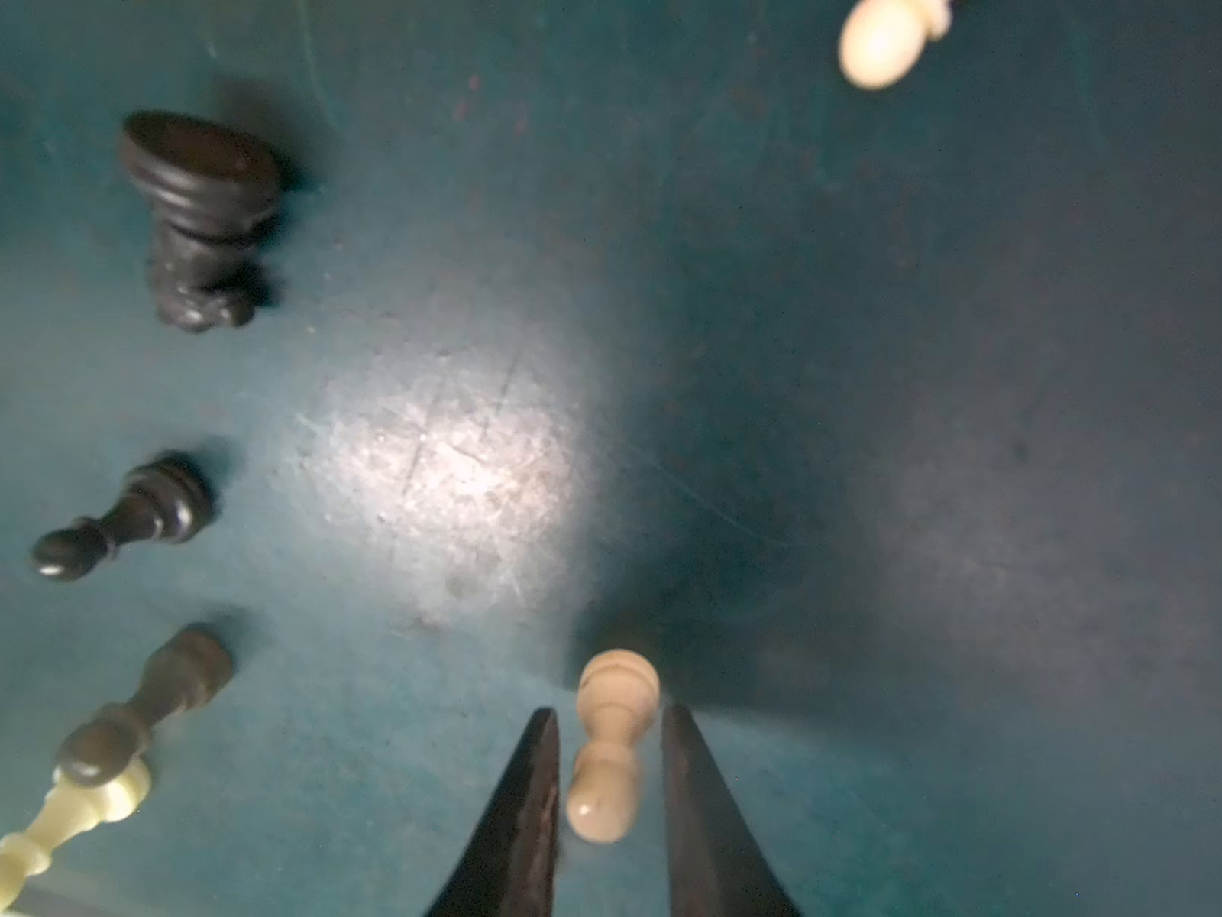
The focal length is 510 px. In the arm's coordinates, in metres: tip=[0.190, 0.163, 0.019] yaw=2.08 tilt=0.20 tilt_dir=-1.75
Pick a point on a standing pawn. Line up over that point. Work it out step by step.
Standing pawn: at (614, 737)
Where the gripper would land: (595, 745)
Offset right in the image ≈ 0.004 m
Offset up in the image ≈ 0.009 m
Image right, in the arm's axes = (cos(yaw), sin(yaw)) = (cos(2.08), sin(2.08)) = (-0.487, 0.873)
Image up, in the arm's axes = (-sin(yaw), cos(yaw)) = (-0.873, -0.487)
Move = offset right × image right + offset up × image up = 0.004 × (-0.487, 0.873) + 0.009 × (-0.873, -0.487) = (-0.010, -0.001) m
Goal = tip + move = (0.190, 0.163) + (-0.010, -0.001) = (0.180, 0.162) m
Distance to move = √((-0.010)² + (-0.001)²) = 0.010 m
Lined up already (within 0.02 m)? 0.010 < 0.02, so yes
